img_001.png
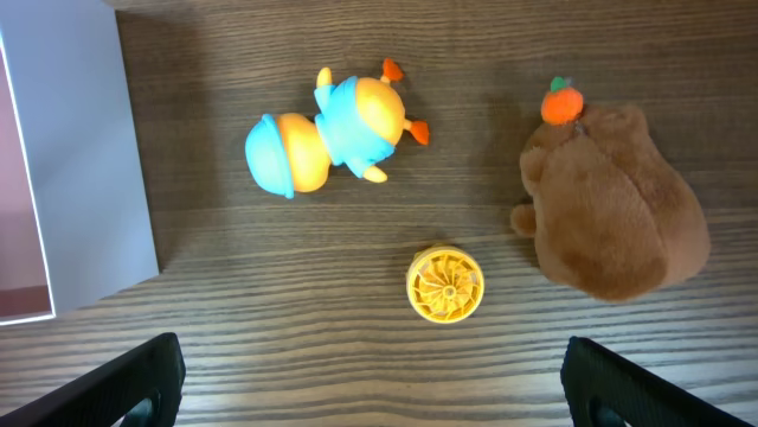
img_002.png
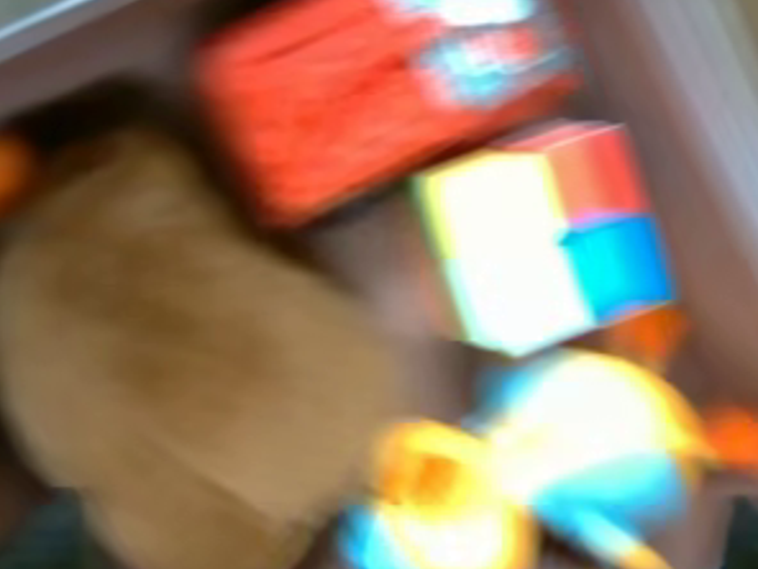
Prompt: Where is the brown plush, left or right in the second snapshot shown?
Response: left

